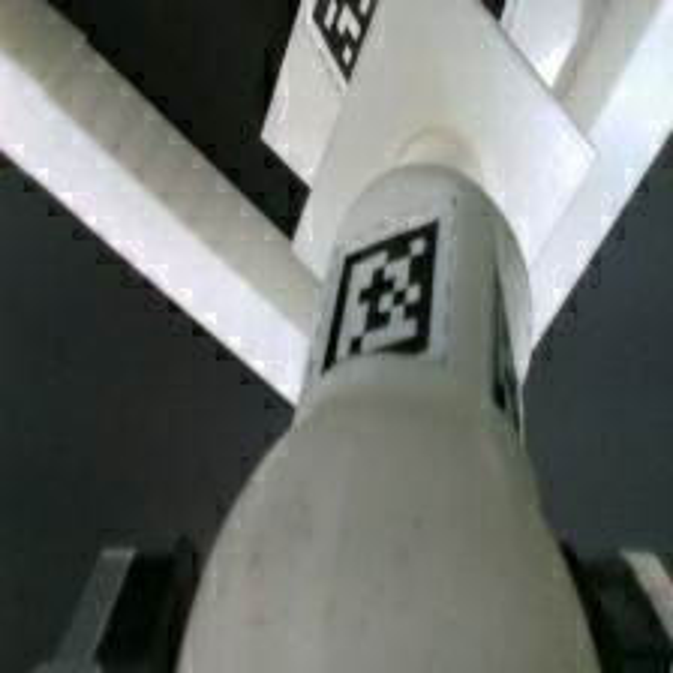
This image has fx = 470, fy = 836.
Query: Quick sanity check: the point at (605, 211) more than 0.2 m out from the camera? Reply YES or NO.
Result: NO
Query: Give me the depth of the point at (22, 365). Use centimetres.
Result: 23.8 cm
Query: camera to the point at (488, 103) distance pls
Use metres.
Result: 0.118 m
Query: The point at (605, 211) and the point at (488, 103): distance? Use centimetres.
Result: 6.2 cm
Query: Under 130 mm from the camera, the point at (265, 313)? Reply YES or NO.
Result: NO
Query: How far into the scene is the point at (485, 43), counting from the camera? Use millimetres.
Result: 113 mm
